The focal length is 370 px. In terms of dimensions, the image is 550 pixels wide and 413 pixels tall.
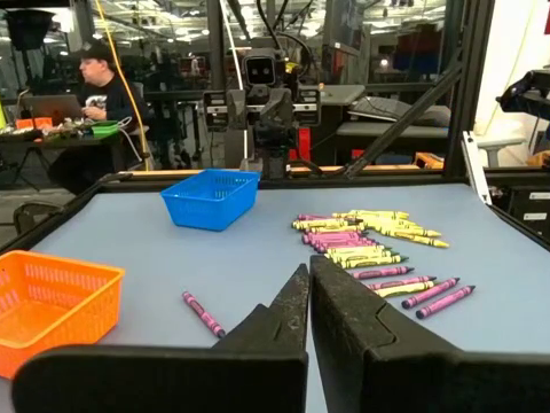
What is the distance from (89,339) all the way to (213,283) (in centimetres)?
14.4

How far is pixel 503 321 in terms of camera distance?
0.363 metres

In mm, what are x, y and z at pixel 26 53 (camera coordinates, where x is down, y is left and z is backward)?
(-1338, 2169, -3170)

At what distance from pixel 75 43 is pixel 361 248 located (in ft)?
11.884

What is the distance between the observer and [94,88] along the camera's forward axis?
2.154 meters

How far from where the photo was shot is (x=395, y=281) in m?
0.424

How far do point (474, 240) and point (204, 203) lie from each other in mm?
392

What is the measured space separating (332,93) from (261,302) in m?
0.889

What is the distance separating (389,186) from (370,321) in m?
0.714

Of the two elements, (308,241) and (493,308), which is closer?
(493,308)

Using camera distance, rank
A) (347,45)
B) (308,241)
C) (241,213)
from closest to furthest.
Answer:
(308,241) → (241,213) → (347,45)

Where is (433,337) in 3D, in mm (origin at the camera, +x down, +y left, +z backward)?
(22, -26, -62)

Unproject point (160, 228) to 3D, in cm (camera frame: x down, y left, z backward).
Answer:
(3.5, 18.1, -58.4)

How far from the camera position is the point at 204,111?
592 mm

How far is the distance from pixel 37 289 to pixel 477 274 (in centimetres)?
50.0

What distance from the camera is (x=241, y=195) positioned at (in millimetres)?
600

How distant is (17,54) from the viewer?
3.159 meters

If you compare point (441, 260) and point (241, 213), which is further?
point (241, 213)

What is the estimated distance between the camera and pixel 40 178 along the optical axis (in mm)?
3367

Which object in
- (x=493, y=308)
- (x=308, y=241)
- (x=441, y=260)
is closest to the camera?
(x=493, y=308)

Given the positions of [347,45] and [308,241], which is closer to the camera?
[308,241]

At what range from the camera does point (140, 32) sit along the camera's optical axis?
3169 mm

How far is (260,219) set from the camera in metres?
0.612
